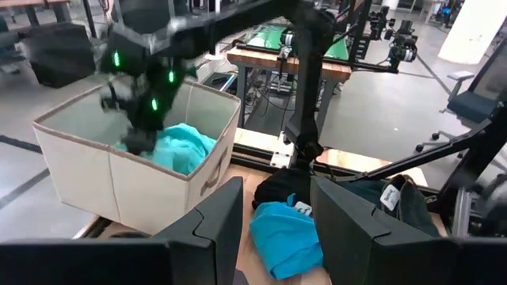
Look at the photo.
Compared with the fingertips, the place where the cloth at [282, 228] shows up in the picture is lower.
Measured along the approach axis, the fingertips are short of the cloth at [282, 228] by 0.31 m.
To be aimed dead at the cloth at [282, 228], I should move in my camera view down.
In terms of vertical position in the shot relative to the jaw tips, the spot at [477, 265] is further down.
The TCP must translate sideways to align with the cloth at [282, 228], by 0.04 m to the right.
